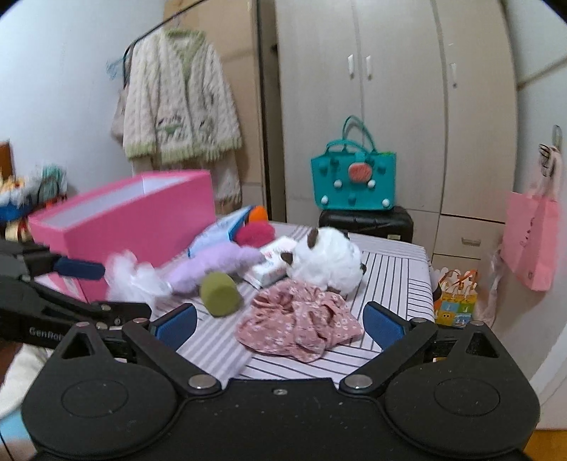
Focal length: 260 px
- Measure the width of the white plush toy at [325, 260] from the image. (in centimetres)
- About 7.8 centimetres
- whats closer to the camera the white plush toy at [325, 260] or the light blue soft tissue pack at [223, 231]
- The white plush toy
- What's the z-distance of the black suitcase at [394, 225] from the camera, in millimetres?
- About 853 millimetres
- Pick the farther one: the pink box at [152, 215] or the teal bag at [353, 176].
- The teal bag
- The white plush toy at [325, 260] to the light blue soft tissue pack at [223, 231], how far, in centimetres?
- About 17.3 centimetres
